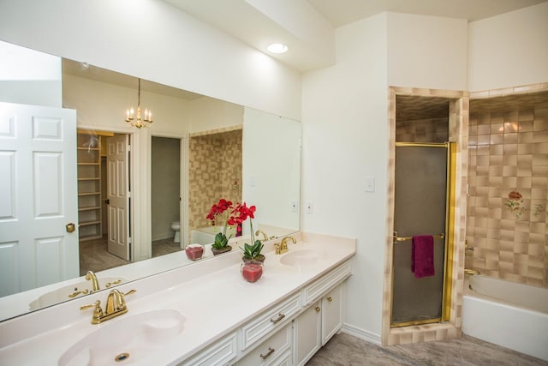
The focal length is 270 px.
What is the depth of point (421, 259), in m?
2.27
